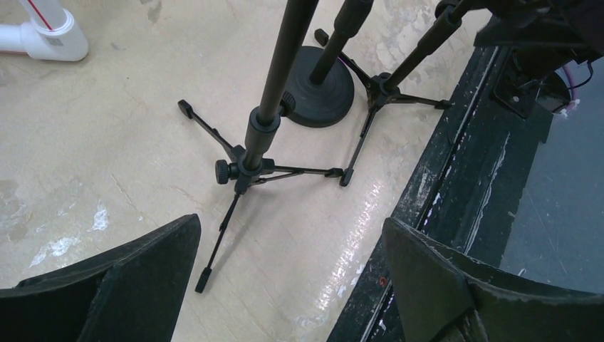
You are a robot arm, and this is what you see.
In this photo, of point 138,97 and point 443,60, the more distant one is point 443,60.
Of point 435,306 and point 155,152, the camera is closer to point 435,306.
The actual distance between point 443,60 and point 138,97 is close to 429 mm.
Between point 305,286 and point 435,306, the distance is 246 mm.
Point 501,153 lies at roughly 438 mm from the camera.
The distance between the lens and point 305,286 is 319 mm.
